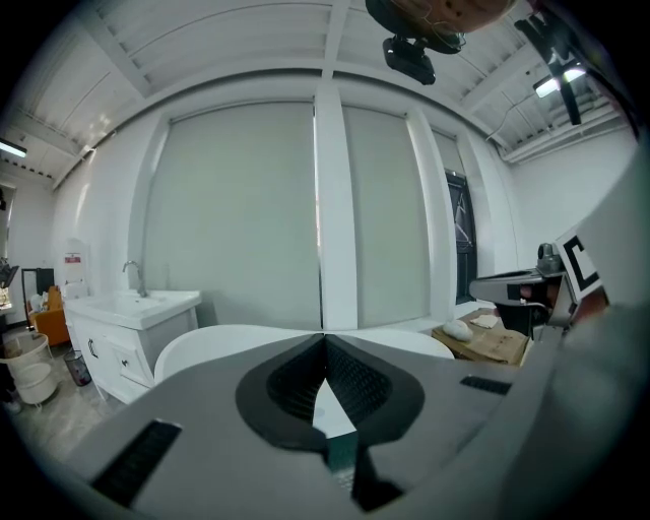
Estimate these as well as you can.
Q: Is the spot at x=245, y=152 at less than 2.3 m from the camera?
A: yes
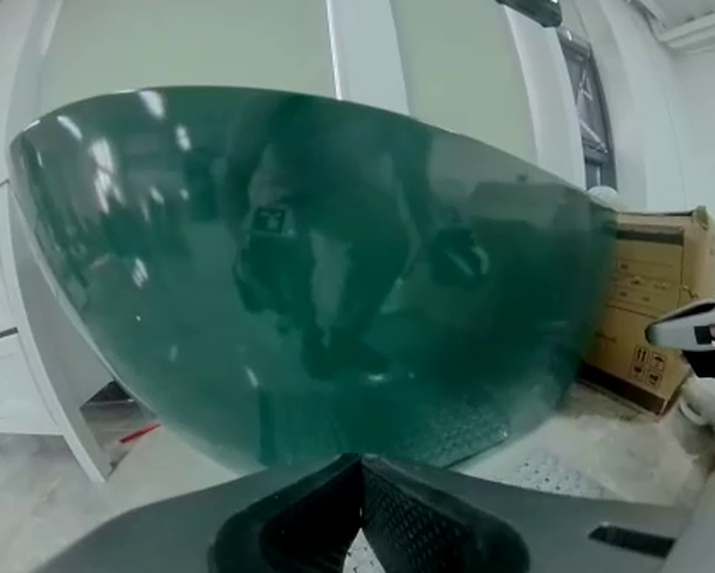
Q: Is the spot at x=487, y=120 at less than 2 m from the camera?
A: yes
